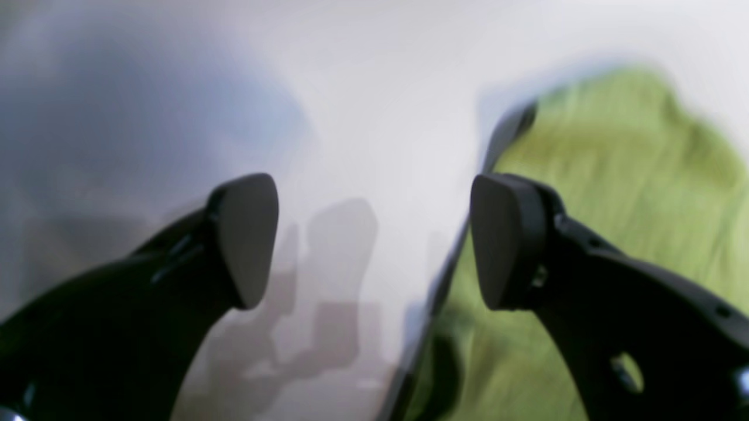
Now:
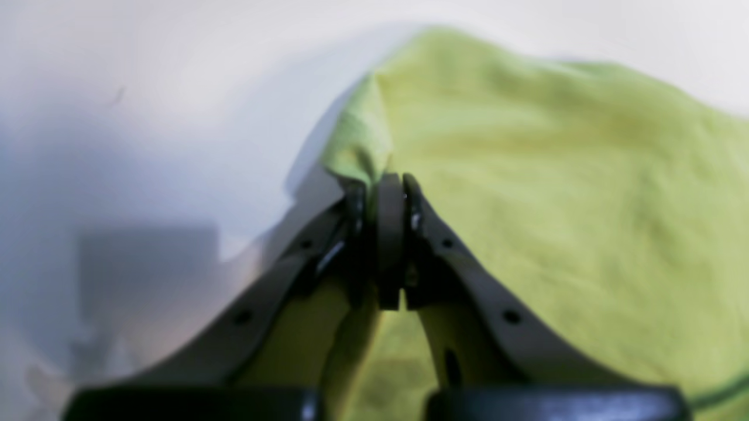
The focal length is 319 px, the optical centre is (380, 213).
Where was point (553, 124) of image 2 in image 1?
[682, 147]
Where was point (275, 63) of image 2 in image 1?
[530, 58]
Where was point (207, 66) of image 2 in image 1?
[492, 48]
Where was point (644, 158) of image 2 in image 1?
[734, 189]
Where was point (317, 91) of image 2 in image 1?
[547, 82]
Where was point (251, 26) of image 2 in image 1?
[524, 33]
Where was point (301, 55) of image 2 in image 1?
[545, 59]
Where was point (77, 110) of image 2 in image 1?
[412, 48]
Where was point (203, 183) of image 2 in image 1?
[464, 114]
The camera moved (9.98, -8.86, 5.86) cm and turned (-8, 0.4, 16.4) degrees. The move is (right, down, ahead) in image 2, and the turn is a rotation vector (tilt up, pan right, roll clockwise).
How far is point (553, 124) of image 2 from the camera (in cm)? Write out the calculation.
Same point in image 1: (682, 147)
Lens distortion: small
With the camera's turn undone = (682, 147) rotated by (8, -0.4, -16.4) degrees = (657, 12)
Parallax in y = 12 − 124 = -112 px
Pixels from centre = 12 − 213 = -201 px
Depth = (focal length × move down − pixels from centre × move ahead) ÷ parallax = (319 × (-8.86) − (-201) × 5.86) ÷ (-112) = (-2826.34 − (-1177.86)) ÷ (-112) = -1648.48 ÷ (-112) = 14.7 cm
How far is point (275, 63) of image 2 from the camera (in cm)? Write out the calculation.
Same point in image 1: (530, 58)
Lens distortion: small
With the camera's turn undone = (530, 58) rotated by (8, -0.4, -16.4) degrees = (480, -41)
Parallax in x = 480 − 275 = 205 px
Pixels from centre = 480 − 380 = 100 px
Depth = (focal length × move right − pixels from centre × move ahead) ÷ parallax = (319 × 9.98 − 100 × 5.86) ÷ 205 = (3183.62 − 586) ÷ 205 = 2597.62 ÷ 205 = 12.7 cm
